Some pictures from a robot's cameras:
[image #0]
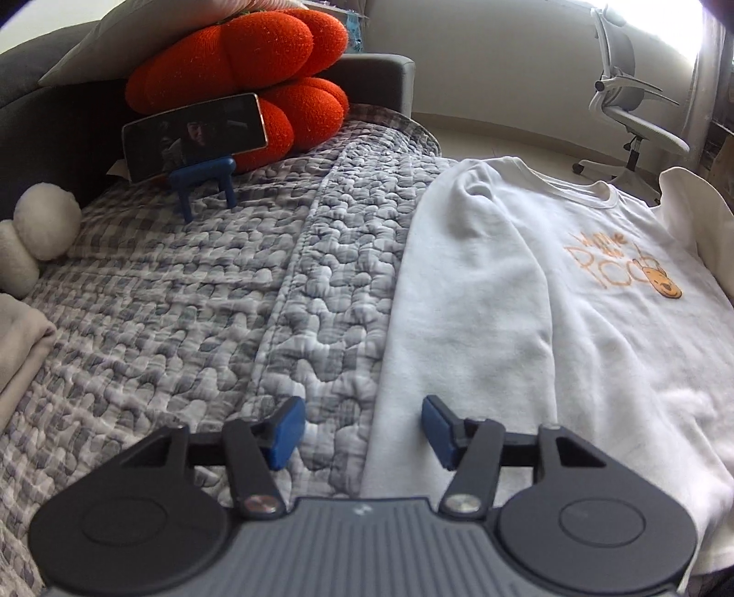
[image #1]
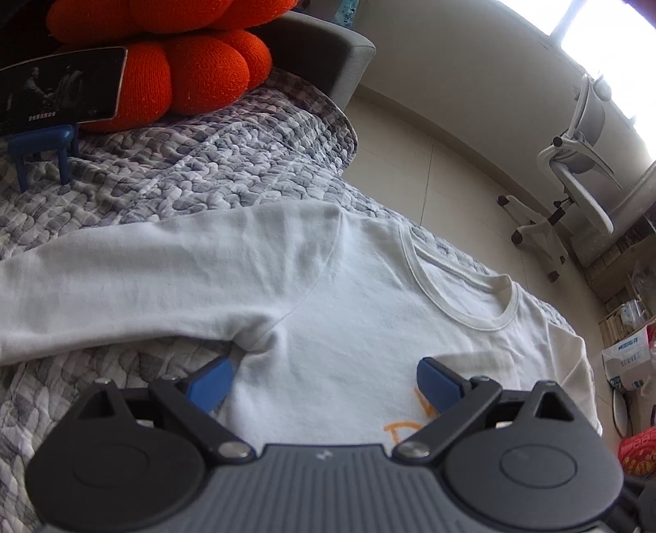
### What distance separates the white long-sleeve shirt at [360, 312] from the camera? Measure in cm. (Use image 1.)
21.5

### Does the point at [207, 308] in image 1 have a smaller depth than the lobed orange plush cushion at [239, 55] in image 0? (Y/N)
Y

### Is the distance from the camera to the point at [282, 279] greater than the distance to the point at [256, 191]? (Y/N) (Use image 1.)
N

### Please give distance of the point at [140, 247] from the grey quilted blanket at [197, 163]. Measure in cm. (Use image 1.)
12.2

